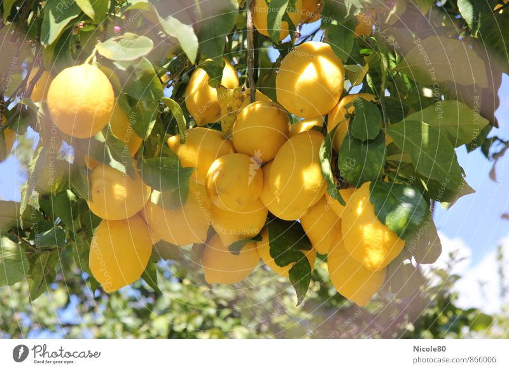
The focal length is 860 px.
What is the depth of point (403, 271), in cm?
97.4
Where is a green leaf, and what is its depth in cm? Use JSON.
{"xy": [443, 63], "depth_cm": 95.4}
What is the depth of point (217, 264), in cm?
102.4
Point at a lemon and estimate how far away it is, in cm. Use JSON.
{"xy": [368, 232], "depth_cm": 88.1}
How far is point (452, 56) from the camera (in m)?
0.96
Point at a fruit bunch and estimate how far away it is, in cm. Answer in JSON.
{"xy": [235, 180], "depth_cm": 92.8}
